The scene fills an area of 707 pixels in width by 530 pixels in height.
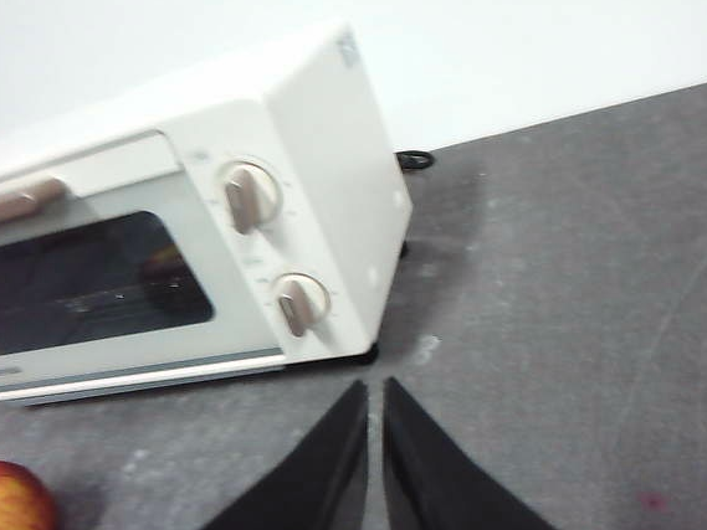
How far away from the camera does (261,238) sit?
333 mm

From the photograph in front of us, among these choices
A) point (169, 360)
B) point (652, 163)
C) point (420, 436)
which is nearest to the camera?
point (420, 436)

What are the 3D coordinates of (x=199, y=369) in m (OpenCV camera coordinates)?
(-0.112, 0.076, 0.413)

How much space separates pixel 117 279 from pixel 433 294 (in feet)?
0.760

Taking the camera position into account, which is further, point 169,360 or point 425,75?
point 425,75

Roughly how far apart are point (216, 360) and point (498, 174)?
1.191ft

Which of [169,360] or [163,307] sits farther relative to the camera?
[169,360]

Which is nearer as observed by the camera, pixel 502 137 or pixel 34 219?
pixel 34 219

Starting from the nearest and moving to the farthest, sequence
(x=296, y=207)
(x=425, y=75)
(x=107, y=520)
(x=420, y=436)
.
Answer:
1. (x=420, y=436)
2. (x=296, y=207)
3. (x=107, y=520)
4. (x=425, y=75)

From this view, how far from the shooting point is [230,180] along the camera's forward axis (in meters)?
0.301

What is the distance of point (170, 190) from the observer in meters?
0.329

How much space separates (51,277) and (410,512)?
38.2 cm

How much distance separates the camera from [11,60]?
2.455ft

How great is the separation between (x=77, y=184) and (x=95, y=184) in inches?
0.44

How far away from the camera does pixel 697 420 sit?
275 millimetres

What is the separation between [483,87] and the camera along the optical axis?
26.27 inches

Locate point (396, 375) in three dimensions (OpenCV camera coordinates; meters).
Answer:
(0.030, 0.075, 0.381)

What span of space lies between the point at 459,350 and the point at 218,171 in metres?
0.196

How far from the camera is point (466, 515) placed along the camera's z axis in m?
0.071

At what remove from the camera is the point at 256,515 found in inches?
2.86

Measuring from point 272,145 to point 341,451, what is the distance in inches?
9.21

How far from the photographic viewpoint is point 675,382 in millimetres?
299

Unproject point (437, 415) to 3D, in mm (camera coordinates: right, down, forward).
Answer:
(51, 91, 337)
